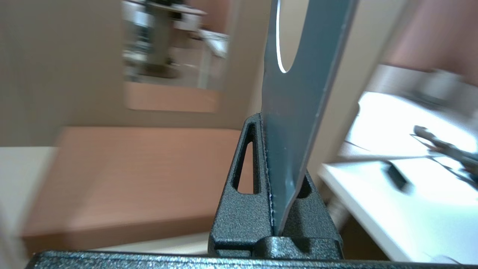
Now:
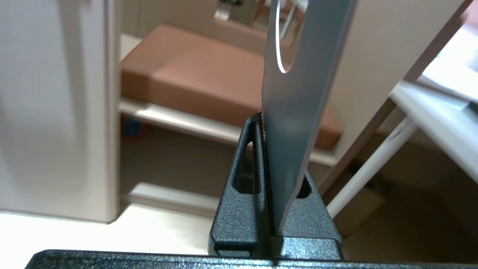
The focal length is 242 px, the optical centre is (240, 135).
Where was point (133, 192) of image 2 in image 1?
out of view
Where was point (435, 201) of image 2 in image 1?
hidden
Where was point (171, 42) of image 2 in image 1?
[85, 154]
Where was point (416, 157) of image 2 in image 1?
hidden
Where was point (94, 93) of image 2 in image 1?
out of view
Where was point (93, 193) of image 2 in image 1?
out of view
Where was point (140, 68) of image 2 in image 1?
[51, 222]
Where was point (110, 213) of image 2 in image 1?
out of view
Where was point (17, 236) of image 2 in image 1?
out of view
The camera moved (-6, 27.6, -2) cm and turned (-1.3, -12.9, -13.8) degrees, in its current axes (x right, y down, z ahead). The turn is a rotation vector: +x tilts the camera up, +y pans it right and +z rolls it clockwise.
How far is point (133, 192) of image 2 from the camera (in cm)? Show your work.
Match in image 1: out of view, so can't triangulate
Depth by eye ≈ 88.6 cm
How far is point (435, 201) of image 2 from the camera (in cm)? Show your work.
Match in image 1: hidden, so can't triangulate
Depth by eye ≈ 160.1 cm
